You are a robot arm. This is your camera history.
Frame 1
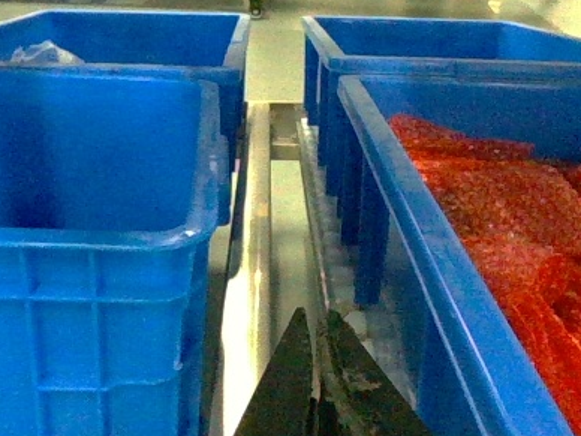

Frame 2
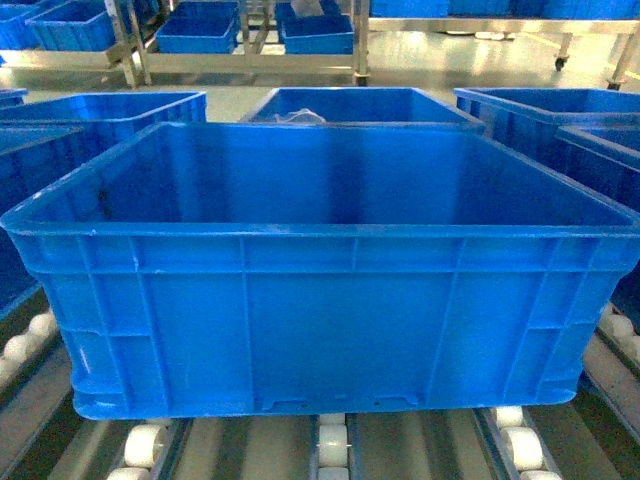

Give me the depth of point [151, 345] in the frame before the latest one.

27.2 cm.

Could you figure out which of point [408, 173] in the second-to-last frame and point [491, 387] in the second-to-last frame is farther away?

Point [408, 173] in the second-to-last frame.

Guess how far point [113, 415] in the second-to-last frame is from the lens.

28.8 cm.

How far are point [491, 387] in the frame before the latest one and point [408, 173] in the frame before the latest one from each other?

16.3 cm.

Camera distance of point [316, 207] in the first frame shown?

70.7 cm.

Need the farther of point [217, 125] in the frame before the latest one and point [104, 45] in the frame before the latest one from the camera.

Point [104, 45] in the frame before the latest one.

